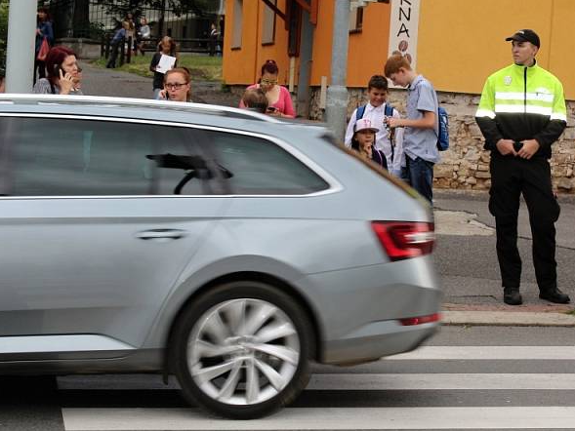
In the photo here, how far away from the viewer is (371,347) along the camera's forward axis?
423 inches

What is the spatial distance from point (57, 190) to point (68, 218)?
24 centimetres

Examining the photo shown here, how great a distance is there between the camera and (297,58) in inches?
1672

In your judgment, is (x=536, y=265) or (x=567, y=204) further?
(x=567, y=204)

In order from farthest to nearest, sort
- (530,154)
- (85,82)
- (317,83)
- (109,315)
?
(85,82) > (317,83) > (530,154) > (109,315)

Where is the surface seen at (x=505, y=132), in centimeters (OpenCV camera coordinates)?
(170, -65, 1731)

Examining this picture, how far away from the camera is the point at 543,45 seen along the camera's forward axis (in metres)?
31.3

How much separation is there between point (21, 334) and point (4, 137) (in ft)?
3.32

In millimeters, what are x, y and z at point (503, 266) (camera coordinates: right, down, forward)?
(1740, 413, 17847)

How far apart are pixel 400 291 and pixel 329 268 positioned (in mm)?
410

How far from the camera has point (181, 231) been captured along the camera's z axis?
10407 millimetres

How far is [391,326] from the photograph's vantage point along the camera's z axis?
1074cm

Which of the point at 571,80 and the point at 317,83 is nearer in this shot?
the point at 571,80

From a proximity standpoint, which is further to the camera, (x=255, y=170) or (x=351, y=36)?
(x=351, y=36)

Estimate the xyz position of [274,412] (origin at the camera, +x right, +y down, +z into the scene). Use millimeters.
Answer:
(-63, 977, 10947)

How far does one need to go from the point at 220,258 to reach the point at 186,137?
78 cm

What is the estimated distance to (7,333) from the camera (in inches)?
401

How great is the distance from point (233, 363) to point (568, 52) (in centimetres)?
2147

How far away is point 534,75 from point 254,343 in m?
7.22

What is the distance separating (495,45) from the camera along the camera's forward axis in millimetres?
31248

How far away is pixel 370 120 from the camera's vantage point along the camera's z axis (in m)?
19.7

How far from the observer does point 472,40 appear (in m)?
31.1

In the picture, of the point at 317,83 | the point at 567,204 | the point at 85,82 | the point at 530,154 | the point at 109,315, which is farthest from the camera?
the point at 85,82
